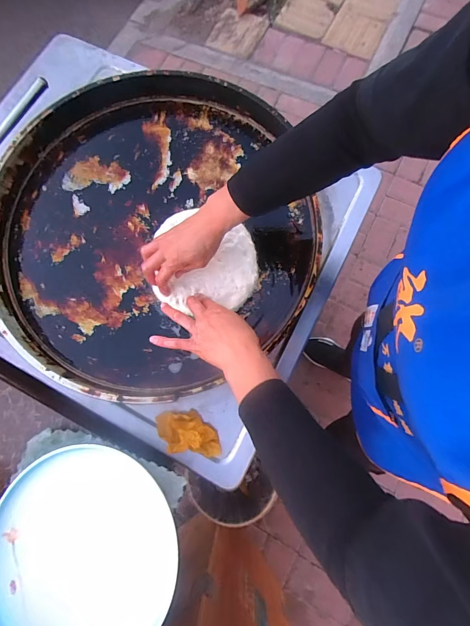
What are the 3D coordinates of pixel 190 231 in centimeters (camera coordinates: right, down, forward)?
(-6.4, -11.6, 45.7)

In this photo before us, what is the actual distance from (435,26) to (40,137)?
7.108 feet

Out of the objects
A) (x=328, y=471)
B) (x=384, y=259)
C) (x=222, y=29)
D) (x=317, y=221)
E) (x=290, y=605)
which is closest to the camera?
(x=328, y=471)

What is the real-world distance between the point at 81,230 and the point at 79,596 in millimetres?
528

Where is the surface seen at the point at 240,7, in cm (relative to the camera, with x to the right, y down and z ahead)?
(2.6, -161.1, 161.7)

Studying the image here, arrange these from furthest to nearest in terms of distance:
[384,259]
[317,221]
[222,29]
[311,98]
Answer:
[222,29] → [311,98] → [384,259] → [317,221]

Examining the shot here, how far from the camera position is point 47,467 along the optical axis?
504 mm

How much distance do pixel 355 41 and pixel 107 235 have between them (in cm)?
185.0

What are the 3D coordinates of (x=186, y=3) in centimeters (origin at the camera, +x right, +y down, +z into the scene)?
(-28.4, -180.7, 177.1)

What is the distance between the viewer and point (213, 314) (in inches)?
17.38

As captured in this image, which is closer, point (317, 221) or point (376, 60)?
point (317, 221)

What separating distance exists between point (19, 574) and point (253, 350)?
0.45m

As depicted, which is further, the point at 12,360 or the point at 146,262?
the point at 12,360

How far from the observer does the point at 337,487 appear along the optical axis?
29.1cm

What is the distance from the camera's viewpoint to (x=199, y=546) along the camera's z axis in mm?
938

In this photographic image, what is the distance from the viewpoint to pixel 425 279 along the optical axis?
0.784ft

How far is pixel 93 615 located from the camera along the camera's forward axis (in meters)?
0.46

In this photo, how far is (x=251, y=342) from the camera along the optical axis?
0.40m

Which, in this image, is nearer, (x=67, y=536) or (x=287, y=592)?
(x=67, y=536)

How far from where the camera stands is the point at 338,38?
161.3cm

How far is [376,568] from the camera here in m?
0.23

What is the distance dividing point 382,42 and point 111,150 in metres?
1.78

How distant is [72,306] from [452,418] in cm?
51.6
